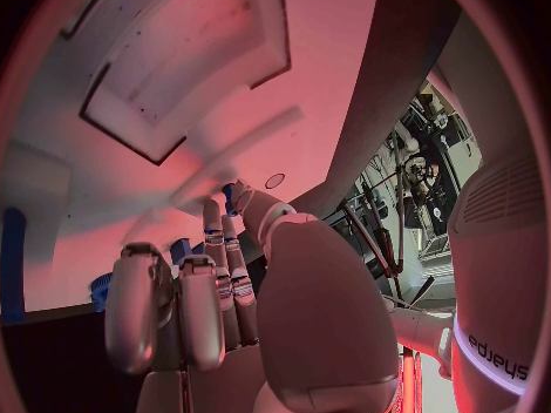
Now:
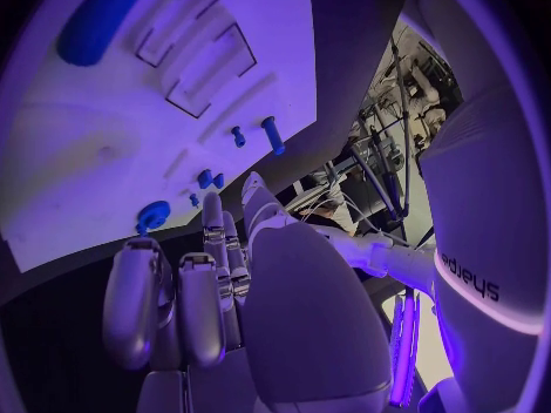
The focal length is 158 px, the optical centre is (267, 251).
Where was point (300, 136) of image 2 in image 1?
[303, 198]
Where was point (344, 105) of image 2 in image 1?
[354, 163]
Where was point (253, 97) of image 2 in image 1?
[263, 141]
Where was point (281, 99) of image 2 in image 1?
[298, 150]
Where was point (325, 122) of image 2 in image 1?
[330, 182]
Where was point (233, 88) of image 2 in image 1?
[233, 117]
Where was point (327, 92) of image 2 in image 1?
[345, 147]
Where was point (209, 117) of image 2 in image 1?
[186, 165]
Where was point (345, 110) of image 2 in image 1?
[353, 169]
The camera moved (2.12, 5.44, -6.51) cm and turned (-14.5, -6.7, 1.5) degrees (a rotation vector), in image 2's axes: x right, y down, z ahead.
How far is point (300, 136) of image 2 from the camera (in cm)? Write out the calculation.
In image 1: (303, 198)
Lens distortion: too large to triangulate
Depth ≈ 31.0 cm
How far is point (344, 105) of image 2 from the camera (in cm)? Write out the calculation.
In image 1: (354, 163)
Lens distortion: too large to triangulate
Depth ≈ 25.1 cm
